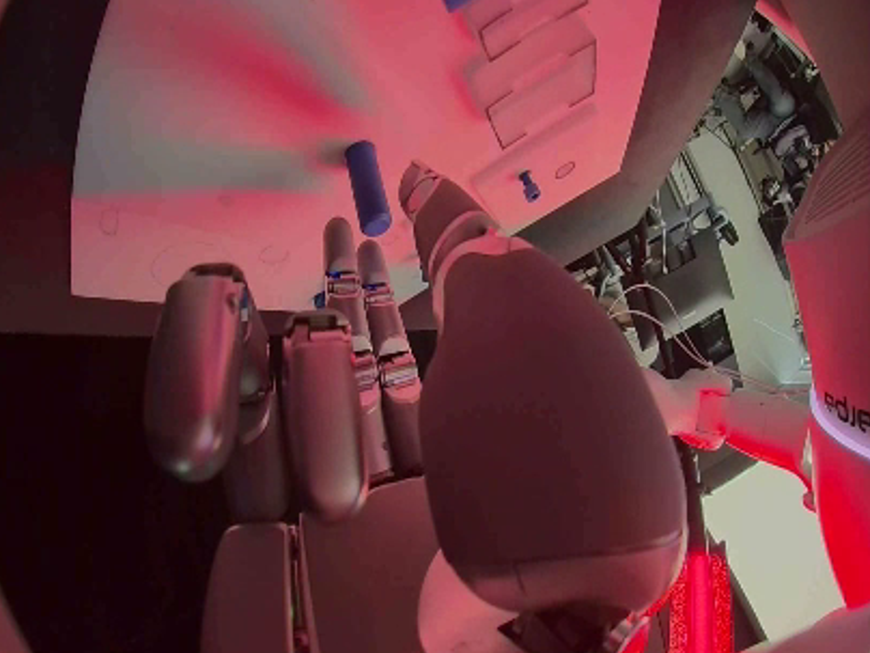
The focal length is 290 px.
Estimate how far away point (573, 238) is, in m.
0.514
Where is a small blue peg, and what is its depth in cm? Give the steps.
Pixel: (369, 186)
Edges: (357, 144), (379, 236)
Size in pixels = √((379 - 357)² + (236 - 144)²) = 95 px
True size ≈ 4.1 cm
Depth = focal length × true size / size in pixels = 290 × 4.1 / 95 = 12.5 cm
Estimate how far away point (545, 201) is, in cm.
30.3
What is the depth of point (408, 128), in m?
0.153
